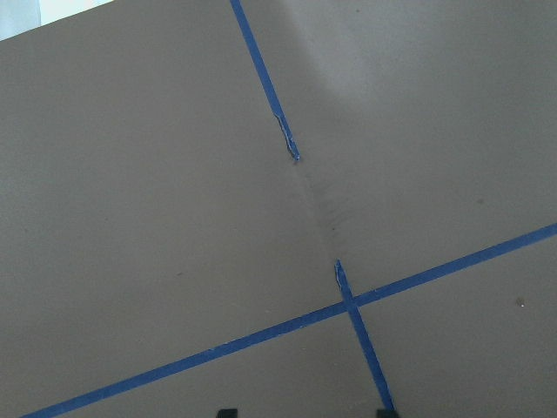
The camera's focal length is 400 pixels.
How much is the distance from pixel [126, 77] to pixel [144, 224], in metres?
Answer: roughly 0.165 metres
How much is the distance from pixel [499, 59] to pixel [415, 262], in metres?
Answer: roughly 0.232 metres
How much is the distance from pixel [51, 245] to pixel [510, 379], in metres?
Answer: roughly 0.450 metres
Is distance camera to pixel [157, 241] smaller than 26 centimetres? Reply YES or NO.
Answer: NO
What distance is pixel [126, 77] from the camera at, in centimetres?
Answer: The depth is 44.0 centimetres.
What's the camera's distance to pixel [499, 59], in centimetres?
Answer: Its depth is about 41.8 centimetres.
